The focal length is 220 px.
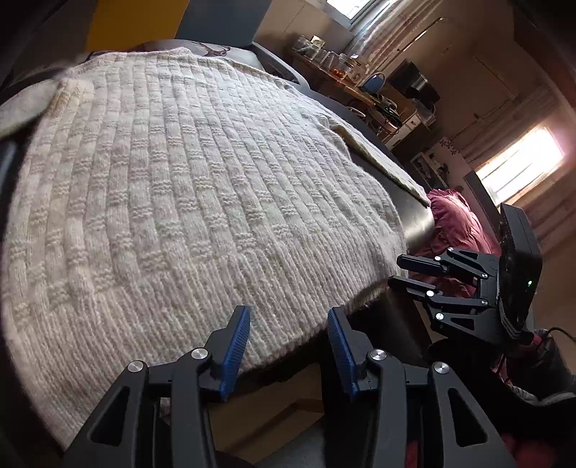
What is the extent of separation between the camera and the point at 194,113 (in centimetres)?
20.2

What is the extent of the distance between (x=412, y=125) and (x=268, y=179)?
2312mm

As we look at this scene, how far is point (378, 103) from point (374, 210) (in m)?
1.65

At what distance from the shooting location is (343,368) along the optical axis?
0.08 meters

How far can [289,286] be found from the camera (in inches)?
6.31

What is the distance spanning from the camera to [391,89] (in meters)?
1.53

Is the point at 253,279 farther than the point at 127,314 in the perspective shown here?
Yes

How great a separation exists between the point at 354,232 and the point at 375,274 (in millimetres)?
49

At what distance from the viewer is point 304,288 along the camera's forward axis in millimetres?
165

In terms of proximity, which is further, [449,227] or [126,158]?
[449,227]

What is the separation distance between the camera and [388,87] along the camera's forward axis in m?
1.54

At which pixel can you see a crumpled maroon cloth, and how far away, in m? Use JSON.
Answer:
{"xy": [457, 223], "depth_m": 0.804}

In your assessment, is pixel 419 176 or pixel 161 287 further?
pixel 419 176

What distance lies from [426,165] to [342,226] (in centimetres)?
262.3

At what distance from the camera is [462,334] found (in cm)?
13.8

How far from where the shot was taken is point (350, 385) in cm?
6.8

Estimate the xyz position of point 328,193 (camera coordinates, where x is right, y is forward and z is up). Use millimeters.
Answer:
(46, 242, 65)

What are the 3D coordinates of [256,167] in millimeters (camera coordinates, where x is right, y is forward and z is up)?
(-31, 207, 83)
